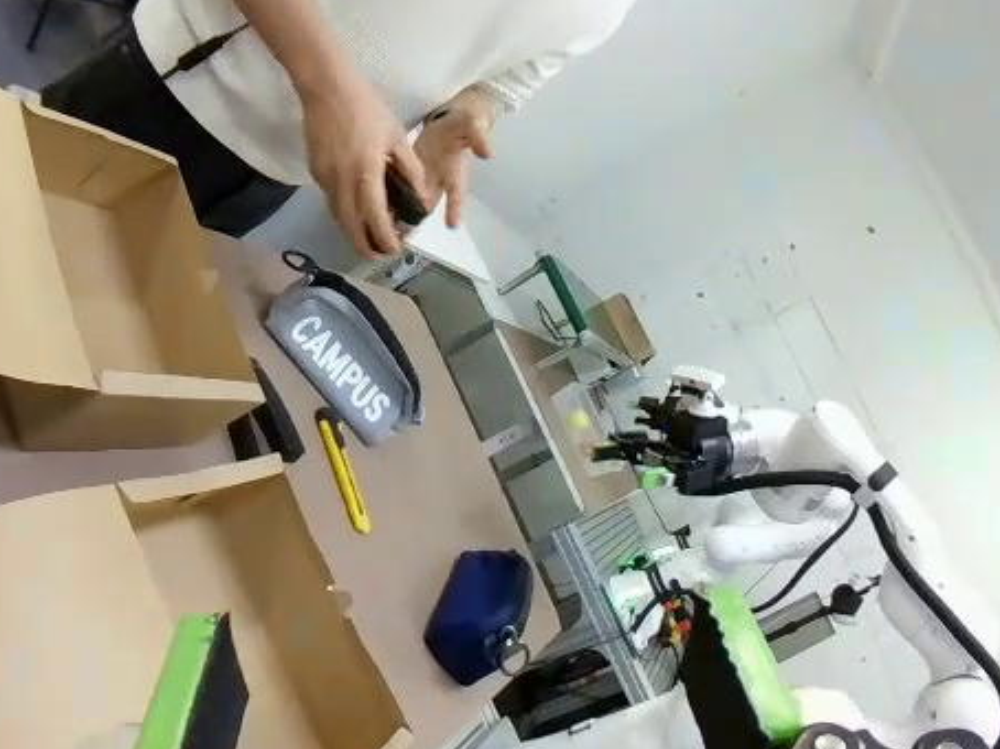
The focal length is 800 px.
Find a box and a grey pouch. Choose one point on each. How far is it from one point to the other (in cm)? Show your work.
Box: at (31, 247), depth ~ 45.3 cm
Grey pouch: at (324, 322), depth ~ 89.4 cm
Difference across the image ~ 13.3 cm
Depth difference = 89.4 - 45.3 = 44.1 cm
Straight-line distance = sqrt(difference across the image**2 + depth difference**2) = sqrt(13.3**2 + 44.1**2) = 46.1 cm
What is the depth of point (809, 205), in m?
3.184
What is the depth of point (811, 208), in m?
3.178
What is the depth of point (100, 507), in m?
0.417
